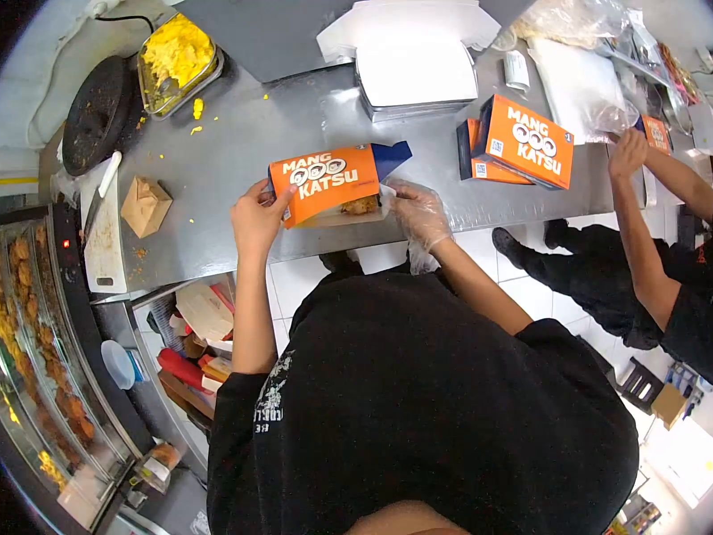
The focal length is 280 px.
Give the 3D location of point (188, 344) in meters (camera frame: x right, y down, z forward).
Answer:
(-0.870, 0.393, 1.180)

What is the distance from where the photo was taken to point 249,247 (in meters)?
0.353

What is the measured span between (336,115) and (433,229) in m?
0.287

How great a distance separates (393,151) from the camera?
1.279ft

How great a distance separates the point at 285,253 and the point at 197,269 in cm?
21.0

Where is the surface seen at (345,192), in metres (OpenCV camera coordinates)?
(-0.017, -0.103, 0.369)

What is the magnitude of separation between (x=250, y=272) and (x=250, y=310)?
52 millimetres

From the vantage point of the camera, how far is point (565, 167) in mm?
339

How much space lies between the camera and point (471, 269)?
38.2 cm

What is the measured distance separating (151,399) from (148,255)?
0.460 meters

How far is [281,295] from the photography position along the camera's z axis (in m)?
1.481

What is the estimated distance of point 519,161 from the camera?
0.345m

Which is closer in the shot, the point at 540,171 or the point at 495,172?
the point at 540,171

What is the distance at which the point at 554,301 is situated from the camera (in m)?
1.373

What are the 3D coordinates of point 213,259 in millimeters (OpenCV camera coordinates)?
(-306, -17, 528)

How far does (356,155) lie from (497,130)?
0.223m

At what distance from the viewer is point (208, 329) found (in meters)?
1.021

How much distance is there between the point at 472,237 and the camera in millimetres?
1384

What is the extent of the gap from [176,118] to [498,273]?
5.064 ft
